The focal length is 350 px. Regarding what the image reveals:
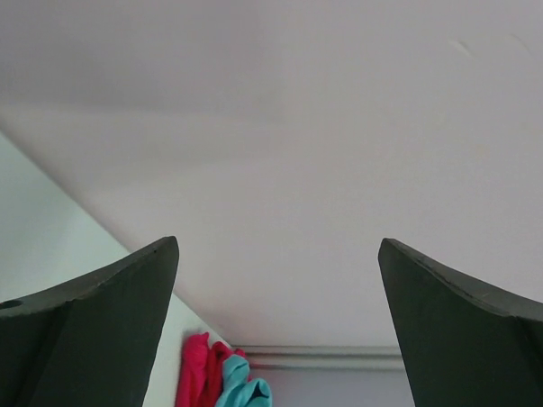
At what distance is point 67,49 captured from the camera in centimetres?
17.9

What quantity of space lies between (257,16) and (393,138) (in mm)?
96

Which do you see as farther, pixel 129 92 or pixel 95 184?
pixel 95 184

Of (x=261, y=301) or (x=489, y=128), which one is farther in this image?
(x=261, y=301)

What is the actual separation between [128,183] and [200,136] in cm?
8.0

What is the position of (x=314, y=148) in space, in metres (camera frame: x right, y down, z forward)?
(0.026, -0.033, 0.208)

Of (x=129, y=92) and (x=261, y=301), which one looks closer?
(x=129, y=92)

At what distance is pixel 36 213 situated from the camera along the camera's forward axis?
24.4 cm

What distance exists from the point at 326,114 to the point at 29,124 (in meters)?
0.186

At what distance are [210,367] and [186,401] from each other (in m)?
0.046

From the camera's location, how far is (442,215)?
239 mm

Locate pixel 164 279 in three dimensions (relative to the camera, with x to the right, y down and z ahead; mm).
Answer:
(-35, 25, 116)

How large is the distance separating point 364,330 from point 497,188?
27.1cm

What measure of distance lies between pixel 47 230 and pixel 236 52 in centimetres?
18.8

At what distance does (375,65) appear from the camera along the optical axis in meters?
0.163

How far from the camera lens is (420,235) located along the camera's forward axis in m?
0.260

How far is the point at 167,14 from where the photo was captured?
0.159 metres

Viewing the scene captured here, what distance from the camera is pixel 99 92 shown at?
0.198 m

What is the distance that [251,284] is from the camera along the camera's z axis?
0.364 meters

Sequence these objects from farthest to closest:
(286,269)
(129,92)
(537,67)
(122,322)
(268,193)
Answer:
(286,269) → (268,193) → (129,92) → (537,67) → (122,322)

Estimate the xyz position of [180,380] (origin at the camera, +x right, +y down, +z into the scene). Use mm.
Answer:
(-97, 189, 375)

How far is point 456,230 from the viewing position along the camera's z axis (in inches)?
9.81

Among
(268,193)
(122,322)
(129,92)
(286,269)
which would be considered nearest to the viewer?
(122,322)
